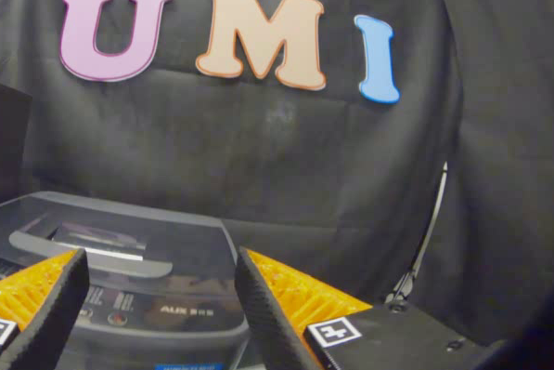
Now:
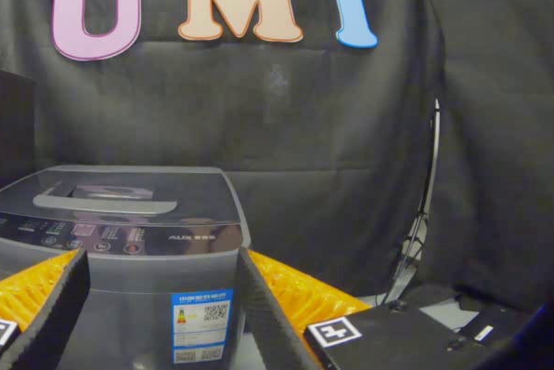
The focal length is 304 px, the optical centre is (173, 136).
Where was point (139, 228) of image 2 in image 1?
[127, 293]
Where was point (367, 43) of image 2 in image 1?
[389, 98]
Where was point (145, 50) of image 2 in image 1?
[156, 79]
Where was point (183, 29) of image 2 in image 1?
[201, 61]
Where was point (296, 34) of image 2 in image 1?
[319, 82]
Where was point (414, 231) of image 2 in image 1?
[399, 286]
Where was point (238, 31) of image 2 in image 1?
[260, 71]
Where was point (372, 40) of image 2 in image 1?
[394, 95]
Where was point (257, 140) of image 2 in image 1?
[260, 189]
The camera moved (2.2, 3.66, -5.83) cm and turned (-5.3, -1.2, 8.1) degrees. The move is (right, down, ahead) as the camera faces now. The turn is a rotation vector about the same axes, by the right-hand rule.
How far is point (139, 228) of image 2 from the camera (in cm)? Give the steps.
Same point in image 1: (127, 293)
Lens distortion: too large to triangulate
Depth by eye ≈ 34.6 cm
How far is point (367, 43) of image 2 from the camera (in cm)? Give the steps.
Same point in image 1: (389, 98)
Lens distortion: too large to triangulate
Depth by eye ≈ 71.1 cm
